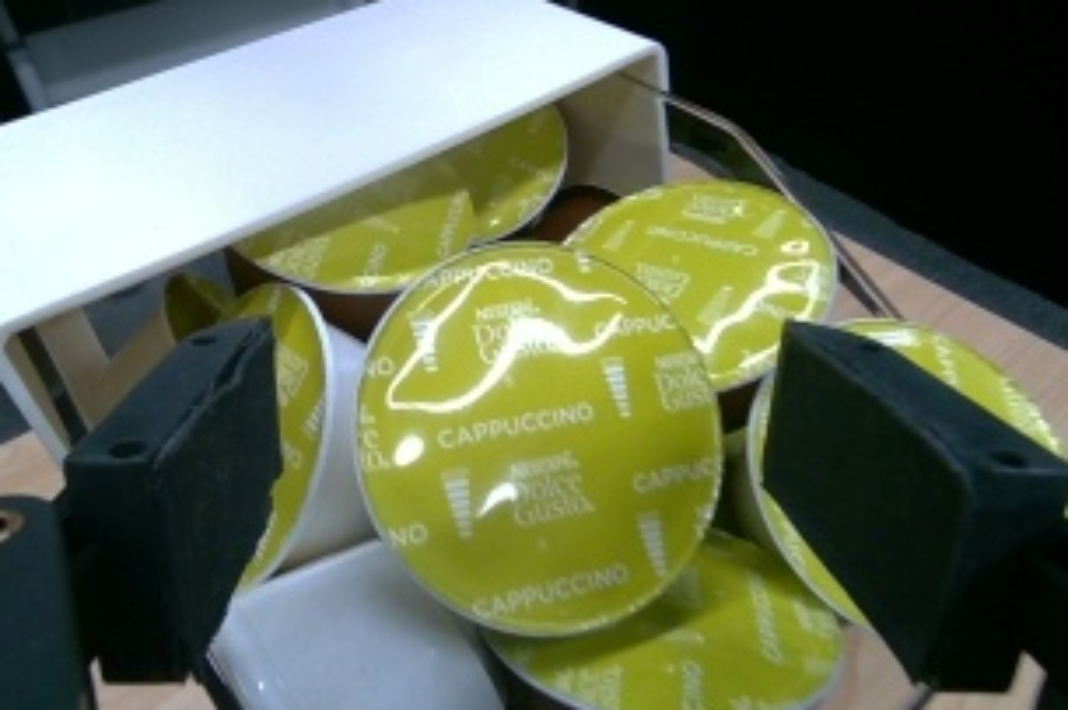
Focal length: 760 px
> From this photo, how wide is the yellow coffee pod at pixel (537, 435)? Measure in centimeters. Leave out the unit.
4.9
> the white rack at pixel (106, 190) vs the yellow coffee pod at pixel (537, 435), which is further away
white rack
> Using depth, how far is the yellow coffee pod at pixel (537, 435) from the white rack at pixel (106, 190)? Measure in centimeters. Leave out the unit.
8.3
